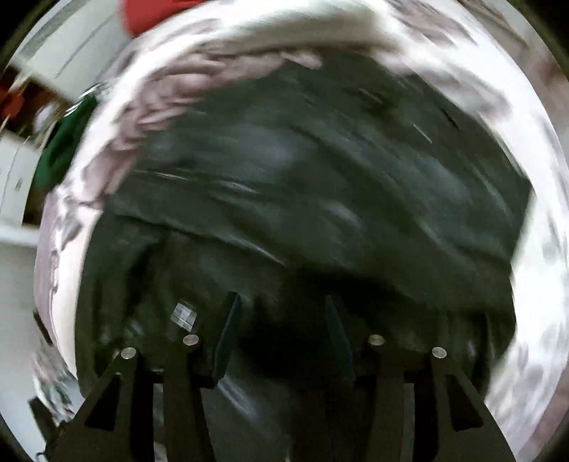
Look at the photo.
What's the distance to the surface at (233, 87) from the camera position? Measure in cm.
Depth: 24.9 cm.

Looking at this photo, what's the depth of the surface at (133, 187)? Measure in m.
Close to 0.229 m.

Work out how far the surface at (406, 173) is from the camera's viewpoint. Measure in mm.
The camera is 192 mm from the surface at (406, 173).

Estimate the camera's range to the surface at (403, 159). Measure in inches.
Roughly 7.7 in.

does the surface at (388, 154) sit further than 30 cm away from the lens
No.

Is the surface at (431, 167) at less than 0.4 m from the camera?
Yes.

